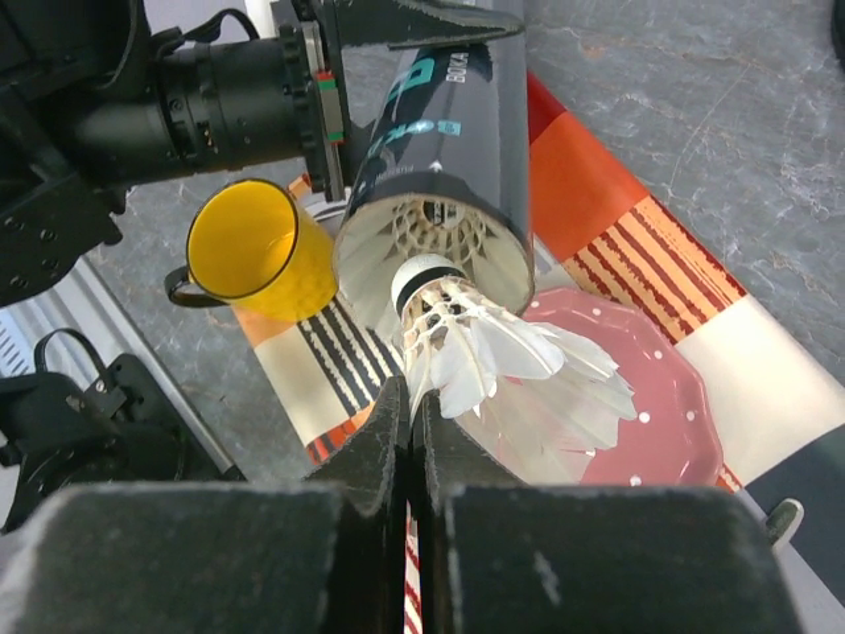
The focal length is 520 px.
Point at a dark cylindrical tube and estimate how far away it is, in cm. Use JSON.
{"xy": [441, 188], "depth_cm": 15.7}
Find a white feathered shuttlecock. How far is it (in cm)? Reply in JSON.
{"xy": [535, 390], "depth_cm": 15.2}
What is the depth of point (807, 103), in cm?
36.0
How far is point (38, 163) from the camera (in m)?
0.201
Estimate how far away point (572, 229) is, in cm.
37.9
